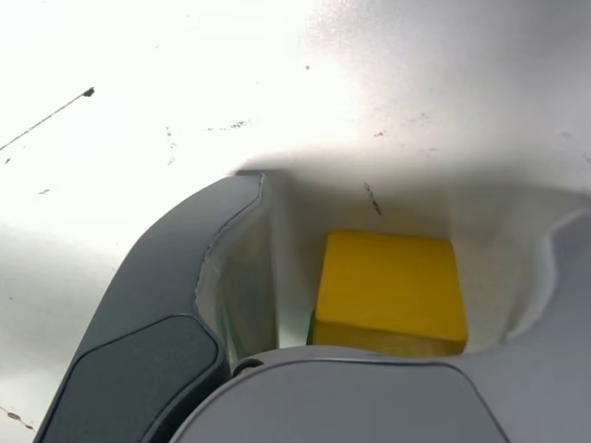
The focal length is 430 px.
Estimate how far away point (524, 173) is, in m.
0.118
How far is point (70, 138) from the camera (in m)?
0.145
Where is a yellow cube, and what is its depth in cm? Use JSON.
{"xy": [390, 291], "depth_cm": 11.8}
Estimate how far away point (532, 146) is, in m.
0.113
